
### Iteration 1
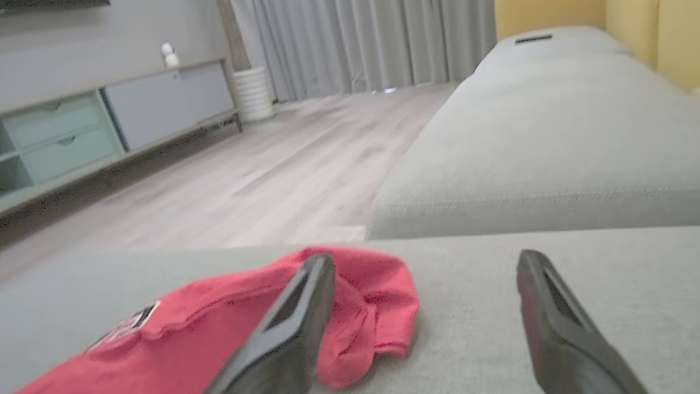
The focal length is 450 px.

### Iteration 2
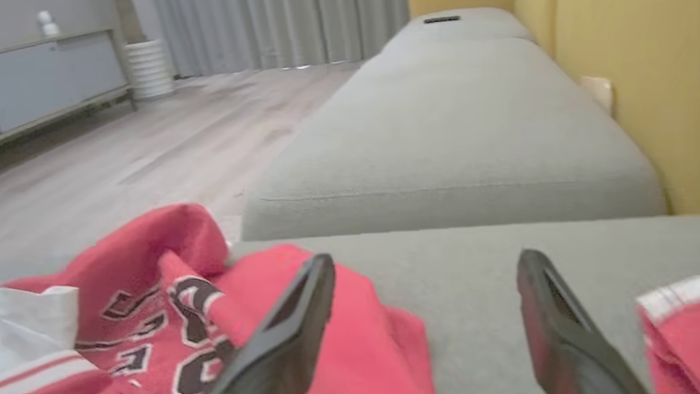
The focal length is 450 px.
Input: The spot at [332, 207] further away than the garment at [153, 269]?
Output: Yep.
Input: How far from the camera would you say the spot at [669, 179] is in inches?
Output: About 20.7 inches.
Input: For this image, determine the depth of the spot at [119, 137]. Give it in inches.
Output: About 100.3 inches.
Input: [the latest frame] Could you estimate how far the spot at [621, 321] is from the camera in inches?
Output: About 9.1 inches.
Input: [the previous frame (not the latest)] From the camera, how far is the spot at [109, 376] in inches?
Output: About 9.4 inches.
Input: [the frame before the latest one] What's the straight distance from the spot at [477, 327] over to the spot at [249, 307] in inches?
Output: About 5.3 inches.
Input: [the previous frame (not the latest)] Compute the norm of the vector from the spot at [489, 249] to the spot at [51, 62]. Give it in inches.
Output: About 111.0 inches.
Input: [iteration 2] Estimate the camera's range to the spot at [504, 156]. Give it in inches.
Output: About 22.0 inches.
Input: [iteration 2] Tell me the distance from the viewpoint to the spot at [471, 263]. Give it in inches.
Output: About 12.6 inches.
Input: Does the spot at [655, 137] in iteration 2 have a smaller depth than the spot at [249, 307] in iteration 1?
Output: Nope.
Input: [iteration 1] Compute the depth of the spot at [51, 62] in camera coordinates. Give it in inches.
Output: About 100.9 inches.
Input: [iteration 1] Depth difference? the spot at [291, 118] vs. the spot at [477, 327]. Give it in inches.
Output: About 126.4 inches.
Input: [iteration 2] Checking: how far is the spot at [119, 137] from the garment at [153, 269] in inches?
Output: About 97.0 inches.
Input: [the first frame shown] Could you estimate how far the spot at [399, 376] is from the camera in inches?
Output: About 9.7 inches.
